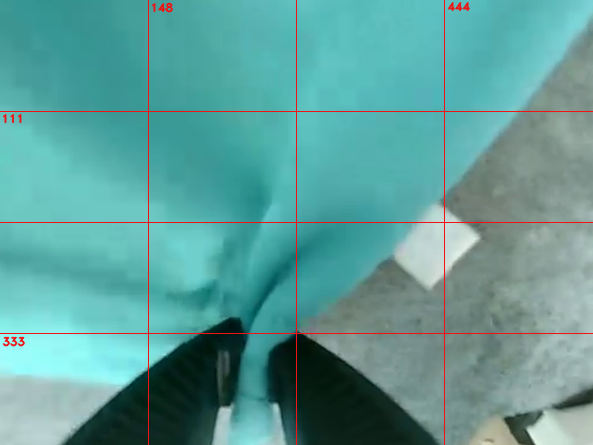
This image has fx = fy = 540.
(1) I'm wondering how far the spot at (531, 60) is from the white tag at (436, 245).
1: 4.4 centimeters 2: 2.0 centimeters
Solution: 1
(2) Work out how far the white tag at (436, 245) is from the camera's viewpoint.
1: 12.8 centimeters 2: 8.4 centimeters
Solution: 1
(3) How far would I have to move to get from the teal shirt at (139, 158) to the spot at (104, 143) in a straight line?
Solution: 0.7 centimeters
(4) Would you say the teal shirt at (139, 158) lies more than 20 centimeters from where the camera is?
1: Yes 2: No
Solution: 2
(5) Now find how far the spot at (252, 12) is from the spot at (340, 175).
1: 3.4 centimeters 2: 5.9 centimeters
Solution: 1
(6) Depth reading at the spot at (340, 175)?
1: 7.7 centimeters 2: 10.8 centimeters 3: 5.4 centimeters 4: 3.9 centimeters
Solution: 2
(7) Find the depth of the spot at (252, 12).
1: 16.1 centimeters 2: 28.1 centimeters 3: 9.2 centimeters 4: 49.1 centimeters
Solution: 3
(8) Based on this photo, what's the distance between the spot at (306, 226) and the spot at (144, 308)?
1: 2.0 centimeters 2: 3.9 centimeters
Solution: 2
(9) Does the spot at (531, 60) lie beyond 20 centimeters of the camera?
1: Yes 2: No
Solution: 2
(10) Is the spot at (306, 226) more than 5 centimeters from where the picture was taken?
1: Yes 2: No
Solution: 1
